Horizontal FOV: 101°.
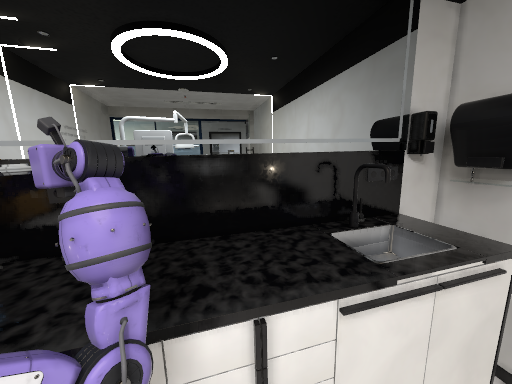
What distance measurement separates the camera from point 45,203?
2.746 feet

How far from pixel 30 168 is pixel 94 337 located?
335 millimetres

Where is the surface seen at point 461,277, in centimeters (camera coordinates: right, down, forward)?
(76.0, 31.6, 77.8)

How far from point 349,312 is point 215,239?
2.046 ft

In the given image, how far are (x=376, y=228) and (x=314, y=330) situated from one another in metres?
0.713

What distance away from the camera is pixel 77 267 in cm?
29.8

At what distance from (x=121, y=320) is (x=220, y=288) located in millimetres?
348

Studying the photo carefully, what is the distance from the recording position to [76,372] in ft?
0.884

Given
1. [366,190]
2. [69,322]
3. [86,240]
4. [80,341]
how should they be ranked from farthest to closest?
[366,190]
[69,322]
[80,341]
[86,240]

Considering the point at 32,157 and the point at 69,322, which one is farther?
the point at 69,322

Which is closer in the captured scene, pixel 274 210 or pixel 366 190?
pixel 274 210

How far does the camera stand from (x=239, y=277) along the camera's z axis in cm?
69.1

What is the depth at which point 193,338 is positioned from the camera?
52.8cm

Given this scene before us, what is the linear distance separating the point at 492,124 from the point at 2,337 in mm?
1879

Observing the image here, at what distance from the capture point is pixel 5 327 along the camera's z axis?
1.668 ft

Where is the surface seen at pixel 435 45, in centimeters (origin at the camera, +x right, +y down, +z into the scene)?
(105.0, -85.7, 123.0)

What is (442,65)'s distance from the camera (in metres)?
1.267

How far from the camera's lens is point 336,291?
2.018 feet

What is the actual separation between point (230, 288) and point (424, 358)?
0.808 m

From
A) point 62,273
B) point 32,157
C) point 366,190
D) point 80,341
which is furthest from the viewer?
point 366,190

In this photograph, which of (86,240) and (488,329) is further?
(488,329)

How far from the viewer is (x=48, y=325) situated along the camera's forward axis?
511 millimetres

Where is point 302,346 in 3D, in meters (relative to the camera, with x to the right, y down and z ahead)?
(0.139, 0.461, 0.627)
